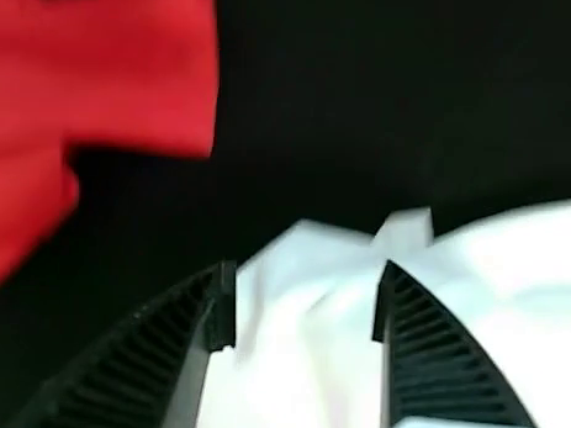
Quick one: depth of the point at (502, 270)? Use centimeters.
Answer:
Roughly 22.7 cm
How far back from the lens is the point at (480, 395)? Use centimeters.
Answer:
Roughly 8.8 cm
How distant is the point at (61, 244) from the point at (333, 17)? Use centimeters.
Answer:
Roughly 19.2 cm
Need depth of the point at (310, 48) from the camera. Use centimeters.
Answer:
Roughly 29.0 cm
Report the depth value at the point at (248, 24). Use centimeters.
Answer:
Roughly 30.1 cm
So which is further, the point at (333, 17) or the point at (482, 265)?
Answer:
The point at (333, 17)
